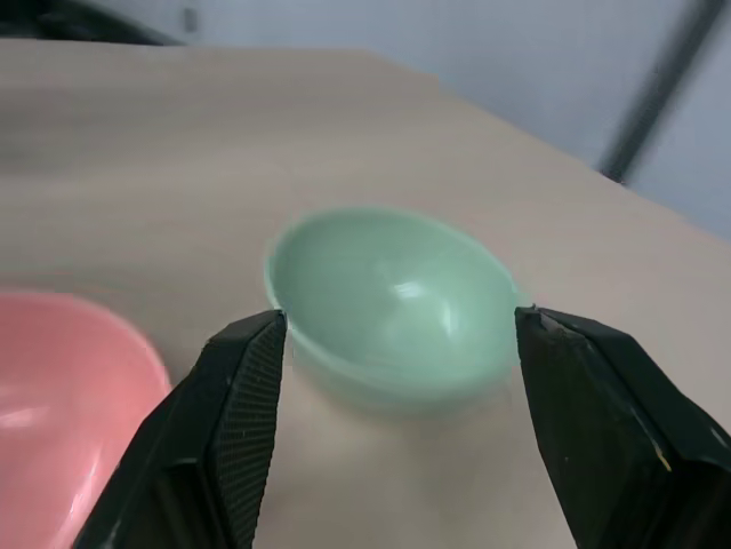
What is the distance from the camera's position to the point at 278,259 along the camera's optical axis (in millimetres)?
226

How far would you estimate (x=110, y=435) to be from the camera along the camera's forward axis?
18.4 cm

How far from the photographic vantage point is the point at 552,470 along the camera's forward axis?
0.263 feet

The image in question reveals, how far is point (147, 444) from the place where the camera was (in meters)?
0.060

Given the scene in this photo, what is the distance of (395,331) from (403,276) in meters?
0.037

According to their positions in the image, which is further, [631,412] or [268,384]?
[268,384]

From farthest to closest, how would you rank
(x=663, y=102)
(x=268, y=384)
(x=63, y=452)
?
1. (x=663, y=102)
2. (x=63, y=452)
3. (x=268, y=384)

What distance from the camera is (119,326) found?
0.174 m

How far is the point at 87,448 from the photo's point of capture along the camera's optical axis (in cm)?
18.4

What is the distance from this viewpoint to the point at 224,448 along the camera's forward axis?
0.061m

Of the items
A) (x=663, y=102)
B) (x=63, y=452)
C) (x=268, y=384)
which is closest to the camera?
(x=268, y=384)

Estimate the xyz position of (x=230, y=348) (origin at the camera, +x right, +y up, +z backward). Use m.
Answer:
(-0.022, -0.012, -0.075)

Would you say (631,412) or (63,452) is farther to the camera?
(63,452)

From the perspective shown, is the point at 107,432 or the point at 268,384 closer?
the point at 268,384

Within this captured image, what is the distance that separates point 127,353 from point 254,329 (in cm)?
11.8

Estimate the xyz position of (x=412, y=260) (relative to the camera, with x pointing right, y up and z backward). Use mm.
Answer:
(33, 9, -283)

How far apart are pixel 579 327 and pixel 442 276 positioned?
204mm

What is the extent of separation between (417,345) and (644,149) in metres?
0.710

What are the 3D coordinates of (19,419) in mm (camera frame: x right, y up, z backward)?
(-137, -58, -179)

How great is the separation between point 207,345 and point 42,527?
0.484 feet

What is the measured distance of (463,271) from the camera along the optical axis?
277mm

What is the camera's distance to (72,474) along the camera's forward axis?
178mm

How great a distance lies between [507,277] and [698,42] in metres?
0.672
